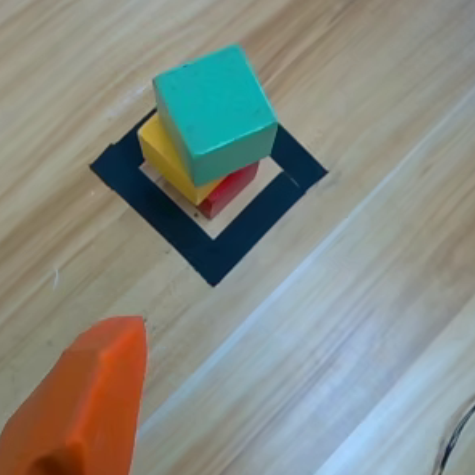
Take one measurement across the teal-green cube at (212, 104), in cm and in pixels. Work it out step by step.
Real span ≈ 5.1 cm
Edges: (193, 61), (241, 168)
Span in pixels = √((241 - 193)² + (168 - 61)²) = 117 px
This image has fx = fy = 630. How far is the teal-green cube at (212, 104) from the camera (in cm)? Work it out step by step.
Depth = focal length × real span / span in pixels = 630 × 5.1 / 117 = 27.5 cm
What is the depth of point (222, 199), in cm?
35.8
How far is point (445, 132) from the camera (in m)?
0.407
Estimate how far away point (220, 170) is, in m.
0.294
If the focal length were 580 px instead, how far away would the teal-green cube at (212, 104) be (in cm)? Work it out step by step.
Depth = focal length × real span / span in pixels = 580 × 5.1 / 117 = 25.3 cm
